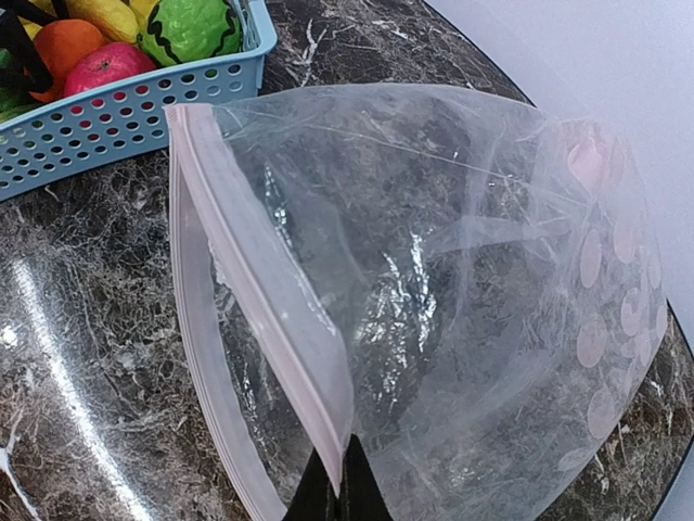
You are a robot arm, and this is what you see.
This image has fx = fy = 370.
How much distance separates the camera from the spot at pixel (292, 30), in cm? 32.6 cm.
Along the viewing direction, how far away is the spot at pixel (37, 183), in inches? 8.5 in.
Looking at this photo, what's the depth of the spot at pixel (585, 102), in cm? 32.7 cm.
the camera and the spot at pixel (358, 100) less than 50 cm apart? Yes.
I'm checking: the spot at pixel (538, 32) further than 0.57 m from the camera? No.
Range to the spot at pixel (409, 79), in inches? 12.9 in.
